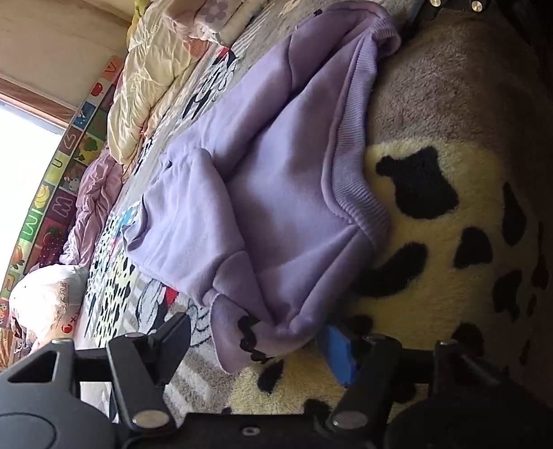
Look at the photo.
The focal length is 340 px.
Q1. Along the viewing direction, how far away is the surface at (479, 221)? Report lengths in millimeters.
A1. 130mm.

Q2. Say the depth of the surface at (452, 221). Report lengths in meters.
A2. 0.133m.

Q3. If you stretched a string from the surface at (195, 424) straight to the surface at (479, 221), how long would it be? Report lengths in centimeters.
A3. 13.5cm.

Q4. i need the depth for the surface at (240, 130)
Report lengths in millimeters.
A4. 270mm.

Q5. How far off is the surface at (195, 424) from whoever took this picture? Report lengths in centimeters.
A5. 5.7cm.

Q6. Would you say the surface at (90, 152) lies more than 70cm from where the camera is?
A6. Yes.

